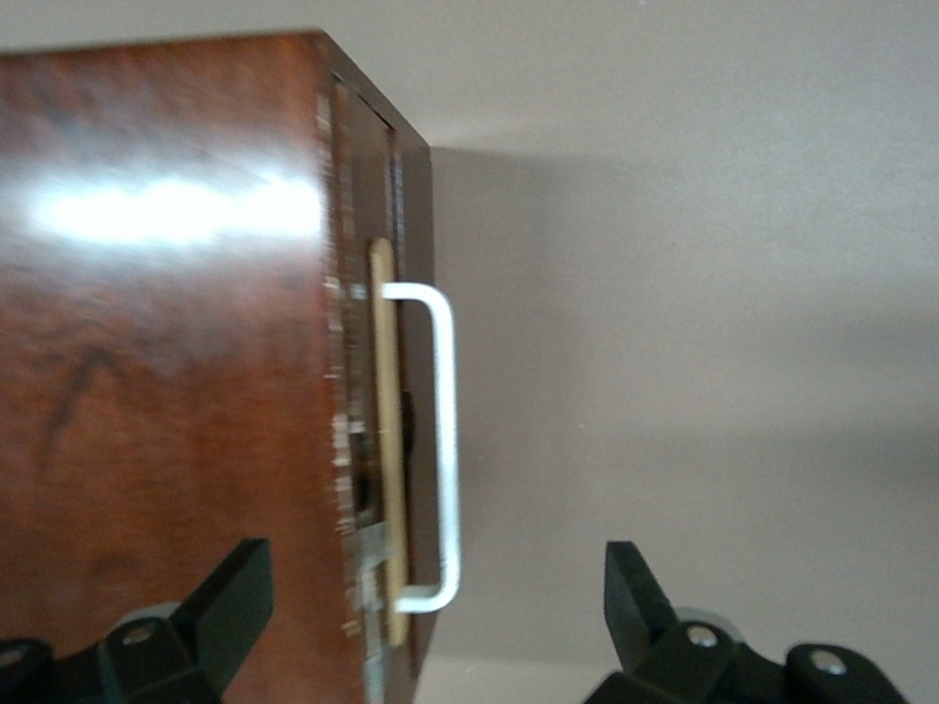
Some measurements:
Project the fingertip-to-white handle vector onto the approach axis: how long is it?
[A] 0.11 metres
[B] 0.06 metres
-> A
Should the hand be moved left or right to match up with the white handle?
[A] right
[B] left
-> B
